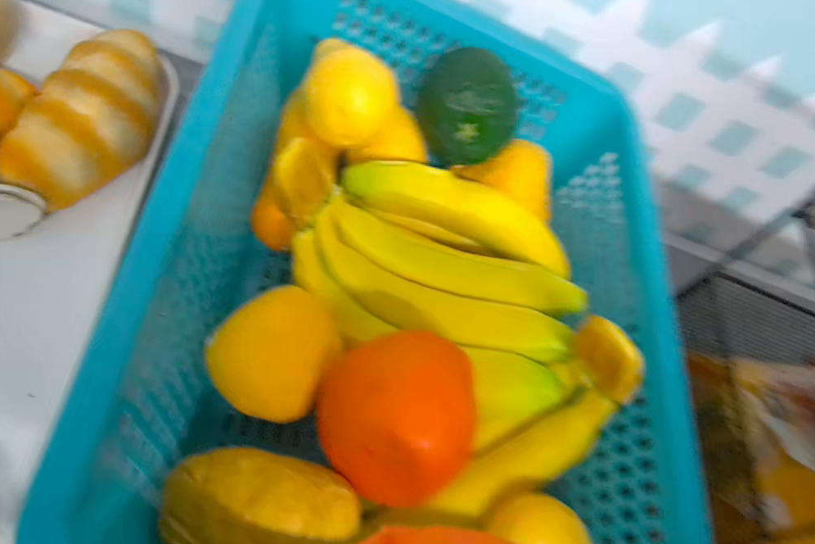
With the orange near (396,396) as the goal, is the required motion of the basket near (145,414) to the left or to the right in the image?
right
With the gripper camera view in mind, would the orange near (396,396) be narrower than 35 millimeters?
No.
